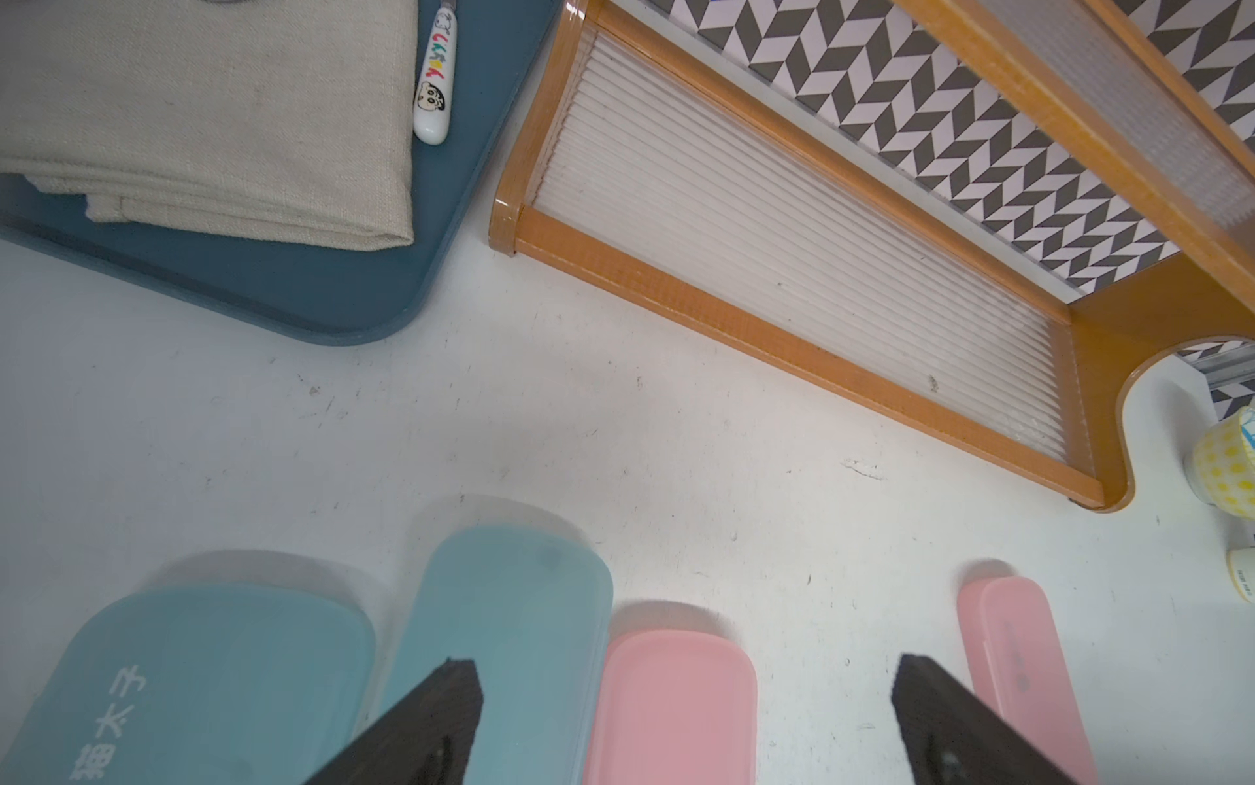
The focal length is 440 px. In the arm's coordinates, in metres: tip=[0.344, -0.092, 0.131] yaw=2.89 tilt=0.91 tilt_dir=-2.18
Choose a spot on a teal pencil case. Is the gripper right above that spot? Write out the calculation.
Teal pencil case: at (516, 612)
Where the gripper would land: (560, 634)
Gap right in the picture ≈ -0.020 m
Gap up in the picture ≈ 0.008 m
Picture right, in the arm's axes = (cos(yaw), sin(yaw)) = (cos(2.89), sin(2.89)) = (-0.969, 0.249)
Picture up, in the arm's axes = (-sin(yaw), cos(yaw)) = (-0.249, -0.969)
Move = gap right × picture right + gap up × picture up = -0.020 × (-0.969, 0.249) + 0.008 × (-0.249, -0.969) = (0.017, -0.013) m
New position = tip + move = (0.344, -0.092) + (0.017, -0.013) = (0.361, -0.105) m
Length of the move = √(0.017² + (-0.013)²) = 0.021 m
Lined up (within 0.02 m)? 0.021 ≥ 0.02, so no
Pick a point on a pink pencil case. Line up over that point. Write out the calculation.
Pink pencil case: at (680, 706)
Where the gripper would land: (560, 634)
Gap right in the picture ≈ 0.059 m
Gap up in the picture ≈ -0.030 m
Picture right, in the arm's axes = (cos(yaw), sin(yaw)) = (cos(2.89), sin(2.89)) = (-0.969, 0.249)
Picture up, in the arm's axes = (-sin(yaw), cos(yaw)) = (-0.249, -0.969)
Move = gap right × picture right + gap up × picture up = 0.059 × (-0.969, 0.249) + (-0.030) × (-0.249, -0.969) = (-0.050, 0.044) m
New position = tip + move = (0.344, -0.092) + (-0.050, 0.044) = (0.294, -0.048) m
Length of the move = √((-0.050)² + 0.044²) = 0.067 m
Lined up before the move (within 0.02 m)? 0.067 ≥ 0.02, so no
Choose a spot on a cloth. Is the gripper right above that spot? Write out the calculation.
Cloth: at (204, 123)
Where the gripper would land: (560, 634)
Gap right in the picture ≈ -0.164 m
Gap up in the picture ≈ 0.184 m
Picture right, in the arm's axes = (cos(yaw), sin(yaw)) = (cos(2.89), sin(2.89)) = (-0.969, 0.249)
Picture up, in the arm's axes = (-sin(yaw), cos(yaw)) = (-0.249, -0.969)
Move = gap right × picture right + gap up × picture up = -0.164 × (-0.969, 0.249) + 0.184 × (-0.249, -0.969) = (0.113, -0.219) m
New position = tip + move = (0.344, -0.092) + (0.113, -0.219) = (0.457, -0.311) m
Length of the move = √(0.113² + (-0.219)²) = 0.246 m
Lined up (within 0.02 m)? 0.246 ≥ 0.02, so no
